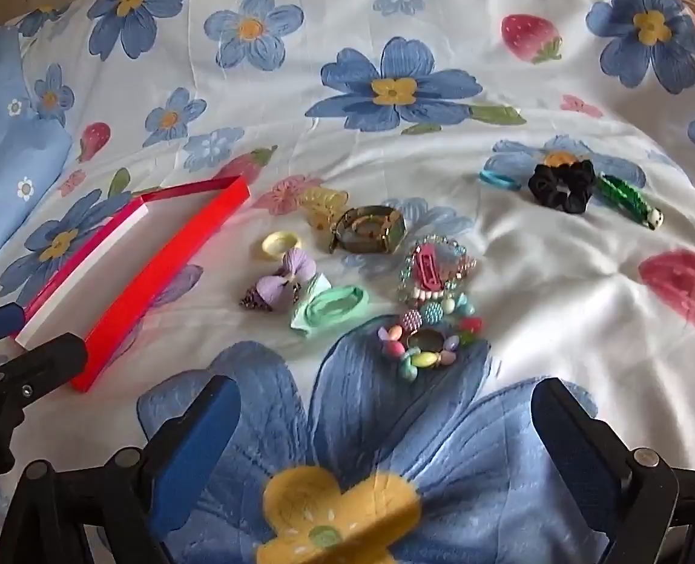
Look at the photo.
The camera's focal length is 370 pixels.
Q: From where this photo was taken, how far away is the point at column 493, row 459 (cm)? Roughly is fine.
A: 17cm
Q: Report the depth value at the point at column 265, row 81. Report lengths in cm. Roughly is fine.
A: 62cm
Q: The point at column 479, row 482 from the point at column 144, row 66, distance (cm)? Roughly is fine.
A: 85cm
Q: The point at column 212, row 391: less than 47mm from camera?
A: No
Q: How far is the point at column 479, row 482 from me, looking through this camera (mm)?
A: 162mm
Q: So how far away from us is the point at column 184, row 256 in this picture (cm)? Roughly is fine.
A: 34cm
